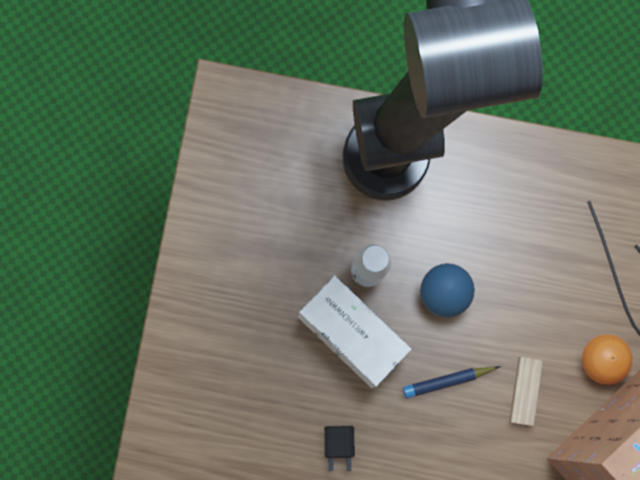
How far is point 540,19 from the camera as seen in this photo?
2634 mm

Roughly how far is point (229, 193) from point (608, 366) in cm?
51.2

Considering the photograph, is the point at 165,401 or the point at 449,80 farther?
the point at 165,401

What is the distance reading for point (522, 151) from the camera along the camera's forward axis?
6.042ft

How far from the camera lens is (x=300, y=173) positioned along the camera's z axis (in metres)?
1.828

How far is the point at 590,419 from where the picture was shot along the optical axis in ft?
5.842

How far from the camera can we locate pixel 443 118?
1277mm

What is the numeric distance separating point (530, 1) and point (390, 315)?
1026mm

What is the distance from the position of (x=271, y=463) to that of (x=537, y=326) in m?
0.371

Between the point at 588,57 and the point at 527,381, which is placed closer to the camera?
the point at 527,381

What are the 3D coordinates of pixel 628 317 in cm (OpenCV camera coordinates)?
(38.5, 9.7, 181.5)

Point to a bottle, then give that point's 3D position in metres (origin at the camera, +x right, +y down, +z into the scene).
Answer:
(371,265), at (0.060, 0.030, 1.690)

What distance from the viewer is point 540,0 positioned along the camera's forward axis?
103.89 inches

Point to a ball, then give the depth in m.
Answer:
[447,290], 1.748 m

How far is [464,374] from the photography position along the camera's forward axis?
1787 mm

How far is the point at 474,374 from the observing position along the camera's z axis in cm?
178.7

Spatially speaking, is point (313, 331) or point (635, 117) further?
point (635, 117)

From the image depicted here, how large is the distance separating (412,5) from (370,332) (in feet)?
3.462

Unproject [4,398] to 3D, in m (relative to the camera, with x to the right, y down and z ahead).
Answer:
(-0.545, 0.274, 2.513)
